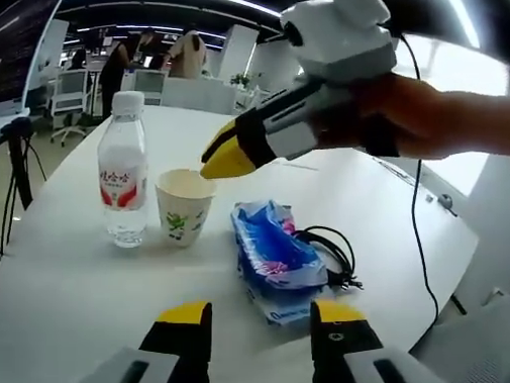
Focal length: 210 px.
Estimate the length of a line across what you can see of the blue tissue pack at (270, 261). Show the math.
Physical size: about 8.1 cm
Edges: (243, 279), (302, 242)
Apparent size = sqrt((302 - 243)^2 + (279 - 242)^2) = 70 px
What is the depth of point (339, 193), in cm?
58.8
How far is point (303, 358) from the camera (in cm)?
18.0
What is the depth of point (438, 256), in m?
0.477
